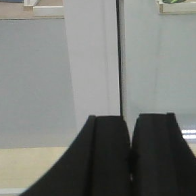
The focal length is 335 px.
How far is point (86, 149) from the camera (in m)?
0.095
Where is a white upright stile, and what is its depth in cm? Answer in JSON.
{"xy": [91, 7], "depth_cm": 51.0}
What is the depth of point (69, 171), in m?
0.085
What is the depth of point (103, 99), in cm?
58.4
